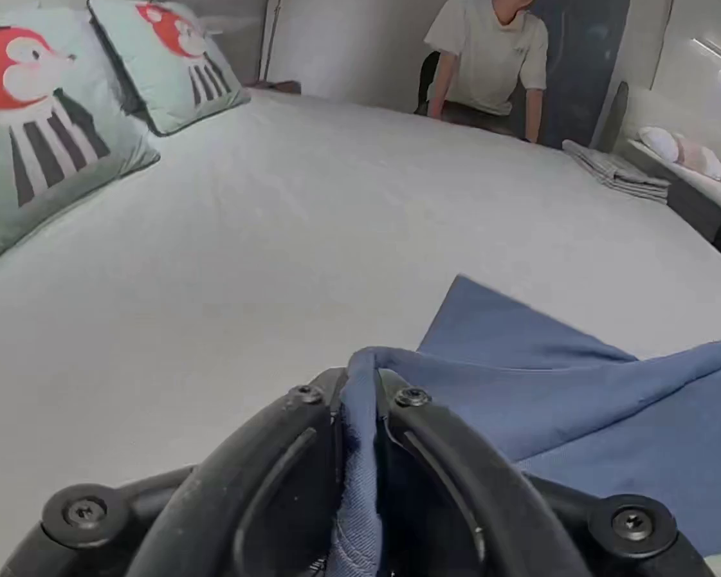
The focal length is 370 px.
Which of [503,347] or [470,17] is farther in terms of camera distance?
[470,17]

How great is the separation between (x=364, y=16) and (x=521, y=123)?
157.8 cm

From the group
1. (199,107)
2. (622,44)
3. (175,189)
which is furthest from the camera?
(622,44)

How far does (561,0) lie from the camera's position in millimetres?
1826

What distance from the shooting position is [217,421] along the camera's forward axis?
25.8 cm

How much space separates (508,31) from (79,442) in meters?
1.56

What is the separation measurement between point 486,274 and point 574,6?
111.97 inches

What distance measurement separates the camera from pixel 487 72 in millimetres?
1170

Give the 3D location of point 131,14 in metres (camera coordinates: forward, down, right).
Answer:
(0.567, -0.602, -0.547)

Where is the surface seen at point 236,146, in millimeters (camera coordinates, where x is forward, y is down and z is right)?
(671, -280, -254)

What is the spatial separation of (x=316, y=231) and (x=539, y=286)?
308 mm

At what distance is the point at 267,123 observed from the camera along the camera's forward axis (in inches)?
32.21

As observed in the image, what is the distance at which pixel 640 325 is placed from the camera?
411 millimetres

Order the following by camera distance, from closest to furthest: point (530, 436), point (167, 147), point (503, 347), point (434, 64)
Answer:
point (530, 436) → point (503, 347) → point (167, 147) → point (434, 64)

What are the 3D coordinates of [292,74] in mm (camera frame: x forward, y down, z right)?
(2336, -1557, -518)

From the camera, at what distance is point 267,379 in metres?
0.30

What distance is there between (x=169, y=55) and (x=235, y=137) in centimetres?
27.6

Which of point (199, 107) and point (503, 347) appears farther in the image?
point (199, 107)

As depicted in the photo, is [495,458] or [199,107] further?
[199,107]

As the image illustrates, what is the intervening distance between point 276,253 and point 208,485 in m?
0.38

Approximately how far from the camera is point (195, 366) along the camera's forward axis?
0.29 m

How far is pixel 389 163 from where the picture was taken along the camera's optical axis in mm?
720

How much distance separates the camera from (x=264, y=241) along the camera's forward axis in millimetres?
440
